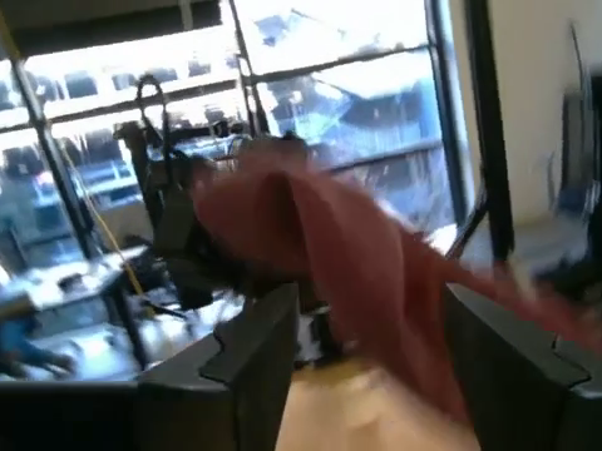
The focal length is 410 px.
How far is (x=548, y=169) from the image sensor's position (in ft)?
8.558

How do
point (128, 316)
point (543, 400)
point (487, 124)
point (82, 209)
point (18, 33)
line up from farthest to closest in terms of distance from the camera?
point (82, 209)
point (18, 33)
point (128, 316)
point (487, 124)
point (543, 400)

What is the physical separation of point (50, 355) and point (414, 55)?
3735 mm

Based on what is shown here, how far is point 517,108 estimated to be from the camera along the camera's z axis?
102.68 inches

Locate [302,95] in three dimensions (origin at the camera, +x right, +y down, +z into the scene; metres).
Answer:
(0.024, -1.102, 3.468)

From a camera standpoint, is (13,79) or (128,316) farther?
(13,79)

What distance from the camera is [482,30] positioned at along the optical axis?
0.681 m

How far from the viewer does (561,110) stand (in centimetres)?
246.4

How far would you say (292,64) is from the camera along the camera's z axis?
3.374 metres

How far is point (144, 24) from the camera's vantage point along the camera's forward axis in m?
2.963

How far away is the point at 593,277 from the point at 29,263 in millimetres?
3707

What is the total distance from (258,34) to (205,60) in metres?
0.479

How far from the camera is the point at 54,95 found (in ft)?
10.077

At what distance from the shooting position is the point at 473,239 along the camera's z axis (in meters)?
0.771

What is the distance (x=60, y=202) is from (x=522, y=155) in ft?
11.253

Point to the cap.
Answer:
[354,256]

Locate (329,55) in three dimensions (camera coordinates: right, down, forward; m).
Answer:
(0.243, -1.423, 3.397)

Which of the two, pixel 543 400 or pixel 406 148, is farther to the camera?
pixel 406 148
